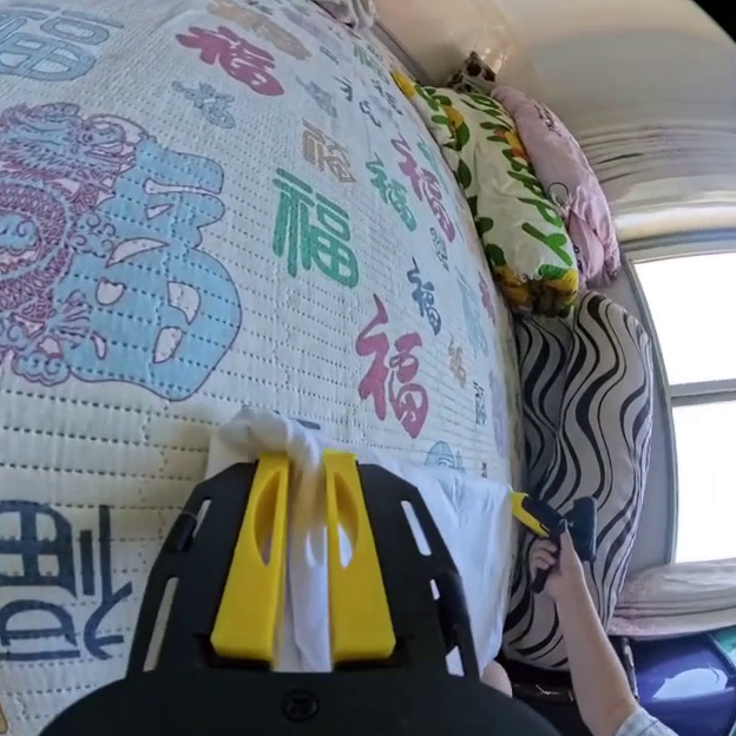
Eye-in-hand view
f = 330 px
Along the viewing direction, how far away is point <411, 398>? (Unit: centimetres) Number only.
34.1

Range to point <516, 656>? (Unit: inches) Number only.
23.1

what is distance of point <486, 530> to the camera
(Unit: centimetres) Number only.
44.9

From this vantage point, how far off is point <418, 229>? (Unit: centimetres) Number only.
49.0

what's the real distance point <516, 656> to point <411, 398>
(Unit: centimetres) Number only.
79.2

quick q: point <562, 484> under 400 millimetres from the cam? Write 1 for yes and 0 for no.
0

